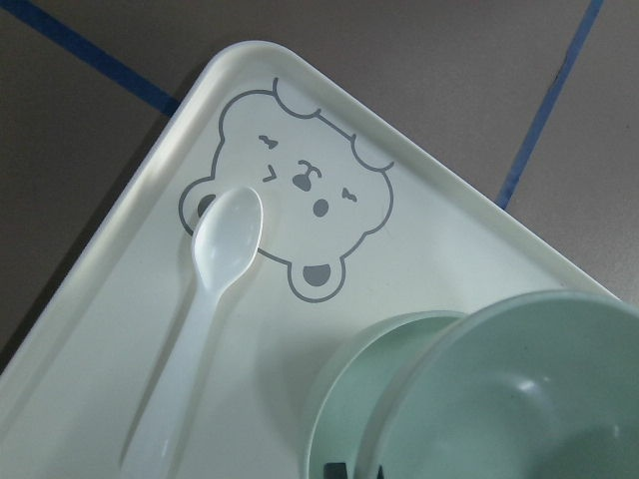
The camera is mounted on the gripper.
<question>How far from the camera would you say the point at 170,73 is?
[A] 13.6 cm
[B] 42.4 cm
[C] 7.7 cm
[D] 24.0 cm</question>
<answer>D</answer>
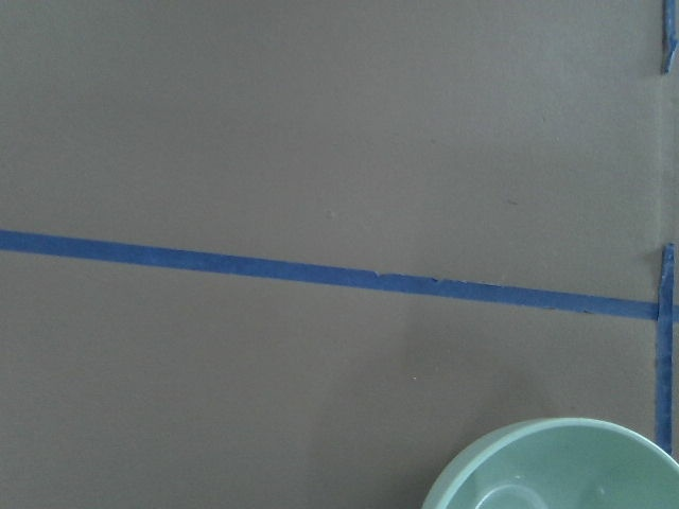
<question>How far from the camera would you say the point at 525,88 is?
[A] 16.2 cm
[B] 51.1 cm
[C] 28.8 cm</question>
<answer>C</answer>
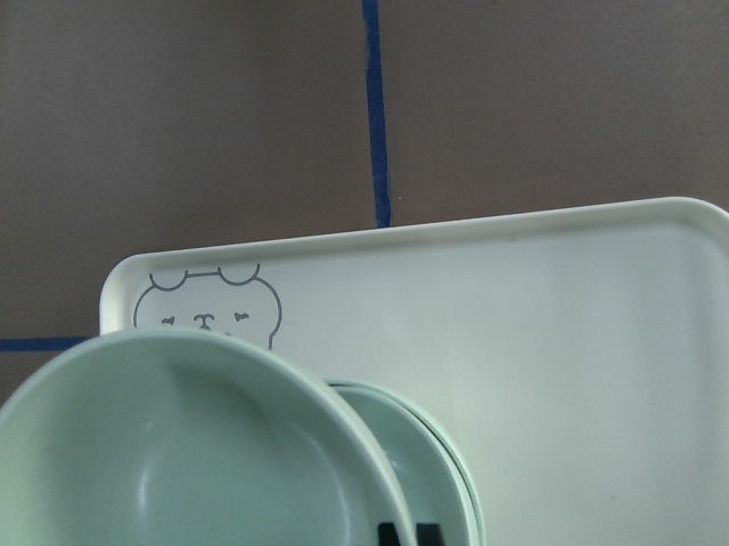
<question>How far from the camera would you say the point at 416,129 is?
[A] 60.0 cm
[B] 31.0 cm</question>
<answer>B</answer>
